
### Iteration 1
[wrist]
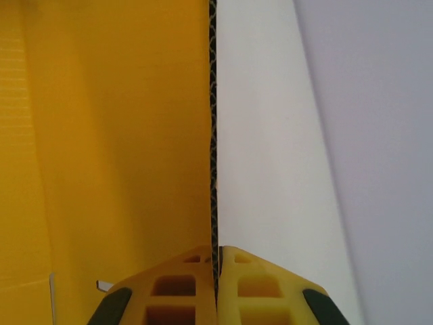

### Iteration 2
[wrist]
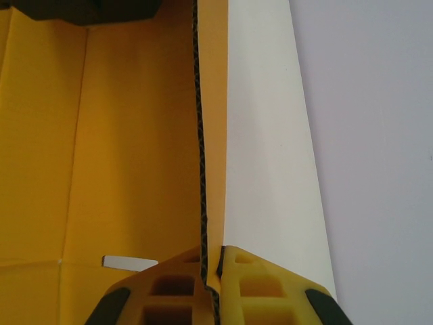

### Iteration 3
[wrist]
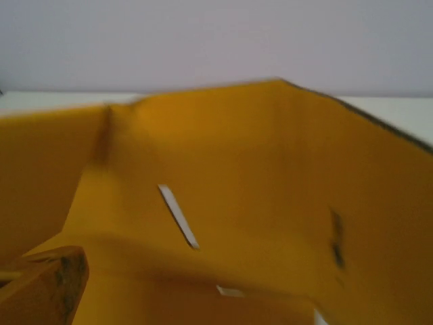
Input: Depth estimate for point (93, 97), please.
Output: The camera is 555 mm from point (93, 97).
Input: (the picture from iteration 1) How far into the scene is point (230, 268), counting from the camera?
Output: That's 75 mm.
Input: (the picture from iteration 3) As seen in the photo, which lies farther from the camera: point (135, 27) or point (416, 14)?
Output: The farther one is point (135, 27).
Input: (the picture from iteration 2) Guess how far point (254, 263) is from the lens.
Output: I'd say 77 mm.
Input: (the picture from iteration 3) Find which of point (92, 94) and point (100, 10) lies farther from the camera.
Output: point (92, 94)
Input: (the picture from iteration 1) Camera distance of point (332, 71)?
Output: That's 440 mm.
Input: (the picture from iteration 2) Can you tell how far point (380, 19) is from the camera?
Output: Around 386 mm.
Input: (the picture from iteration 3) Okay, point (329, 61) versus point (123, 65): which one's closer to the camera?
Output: That would be point (329, 61).
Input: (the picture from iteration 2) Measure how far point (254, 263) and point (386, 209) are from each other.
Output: My estimate is 451 mm.
